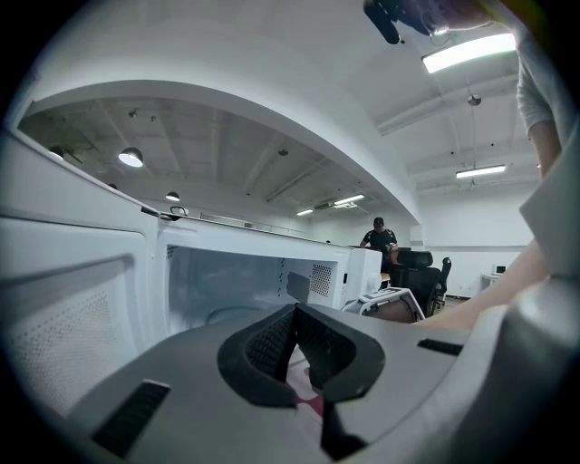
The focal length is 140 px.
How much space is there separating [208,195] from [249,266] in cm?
522.1

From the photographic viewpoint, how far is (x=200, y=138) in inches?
97.74

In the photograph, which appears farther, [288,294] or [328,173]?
[328,173]

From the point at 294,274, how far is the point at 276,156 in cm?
346.3

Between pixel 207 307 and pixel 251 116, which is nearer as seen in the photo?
pixel 207 307

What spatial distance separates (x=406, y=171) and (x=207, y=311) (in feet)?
14.207

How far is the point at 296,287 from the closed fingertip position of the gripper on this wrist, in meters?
0.279

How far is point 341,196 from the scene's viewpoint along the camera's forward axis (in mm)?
4598

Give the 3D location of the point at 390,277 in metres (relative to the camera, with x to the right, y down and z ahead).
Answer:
(1.069, 0.475, 1.277)

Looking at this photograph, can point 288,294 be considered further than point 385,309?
Yes

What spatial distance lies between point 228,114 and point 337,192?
12.552 ft

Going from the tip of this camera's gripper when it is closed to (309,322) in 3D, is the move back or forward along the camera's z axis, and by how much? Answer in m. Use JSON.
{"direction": "back", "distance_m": 0.028}

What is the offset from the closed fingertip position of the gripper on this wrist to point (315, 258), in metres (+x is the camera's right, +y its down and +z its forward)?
(0.032, -0.012, 0.121)

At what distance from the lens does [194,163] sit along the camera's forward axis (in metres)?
3.380

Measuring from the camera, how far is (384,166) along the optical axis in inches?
80.52

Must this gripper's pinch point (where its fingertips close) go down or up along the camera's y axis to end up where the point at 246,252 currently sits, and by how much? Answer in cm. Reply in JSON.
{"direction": "up", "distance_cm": 3.1}

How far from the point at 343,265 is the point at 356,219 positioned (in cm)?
536.7

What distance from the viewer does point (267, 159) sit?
128.31 inches

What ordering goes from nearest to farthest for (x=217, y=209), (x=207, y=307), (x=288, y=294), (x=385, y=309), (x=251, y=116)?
(x=385, y=309)
(x=207, y=307)
(x=288, y=294)
(x=251, y=116)
(x=217, y=209)

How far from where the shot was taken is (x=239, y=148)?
2919mm

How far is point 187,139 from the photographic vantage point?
2433 mm

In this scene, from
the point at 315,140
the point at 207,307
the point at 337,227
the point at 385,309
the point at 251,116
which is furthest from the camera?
the point at 337,227

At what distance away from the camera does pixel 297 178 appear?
394.0 centimetres

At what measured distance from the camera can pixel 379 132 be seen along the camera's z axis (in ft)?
6.705

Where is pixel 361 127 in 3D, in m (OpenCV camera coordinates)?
(1.105, -1.730, 1.732)

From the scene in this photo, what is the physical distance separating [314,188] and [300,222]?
191.0cm

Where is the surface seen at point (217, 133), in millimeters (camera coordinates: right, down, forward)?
(-1665, -2260, 2426)
